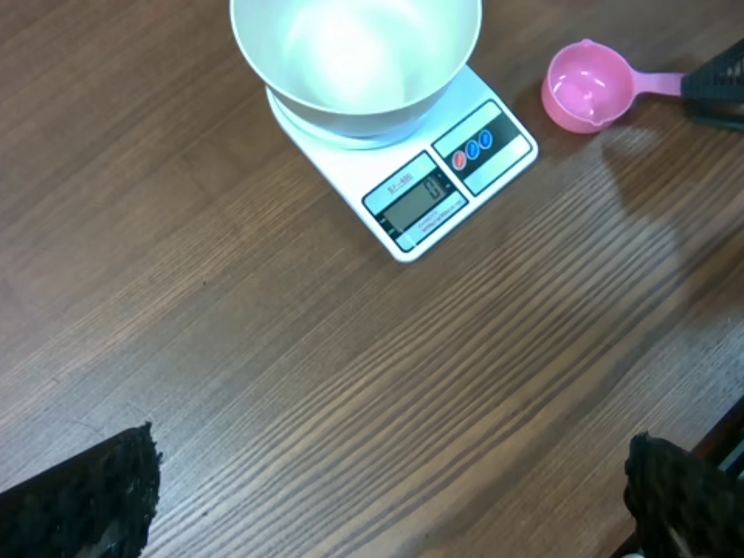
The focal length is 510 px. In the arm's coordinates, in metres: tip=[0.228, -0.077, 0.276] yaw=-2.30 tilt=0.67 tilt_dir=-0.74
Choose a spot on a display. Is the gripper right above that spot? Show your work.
Display: at (420, 200)
Going straight down, the gripper lands at: (395, 408)
Gap right in the image ≈ 0.017 m
Gap up in the image ≈ 0.158 m
Image right, in the arm's axes = (cos(yaw), sin(yaw)) = (cos(-2.30), sin(-2.30)) = (-0.666, -0.746)
Image up, in the arm's axes = (-sin(yaw), cos(yaw)) = (0.746, -0.666)
Move = gap right × image right + gap up × image up = 0.017 × (-0.666, -0.746) + 0.158 × (0.746, -0.666) = (0.107, -0.118) m
Target = tip + move = (0.228, -0.077) + (0.107, -0.118) = (0.335, -0.195) m
Length of the move = √(0.107² + (-0.118)²) = 0.159 m
Lined up (within 0.02 m)? 0.159 ≥ 0.02, so no
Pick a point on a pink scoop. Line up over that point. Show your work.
Pink scoop: at (592, 86)
Going straight down, the gripper lands at: (395, 408)
Gap right in the image ≈ 0.161 m
Gap up in the image ≈ 0.264 m
Image right, in the arm's axes = (cos(yaw), sin(yaw)) = (cos(-2.30), sin(-2.30)) = (-0.666, -0.746)
Image up, in the arm's axes = (-sin(yaw), cos(yaw)) = (0.746, -0.666)
Move = gap right × image right + gap up × image up = 0.161 × (-0.666, -0.746) + 0.264 × (0.746, -0.666) = (0.090, -0.296) m
Target = tip + move = (0.228, -0.077) + (0.090, -0.296) = (0.318, -0.373) m
Length of the move = √(0.090² + (-0.296)²) = 0.309 m
Already lined up (within 0.02 m)? 0.309 ≥ 0.02, so no
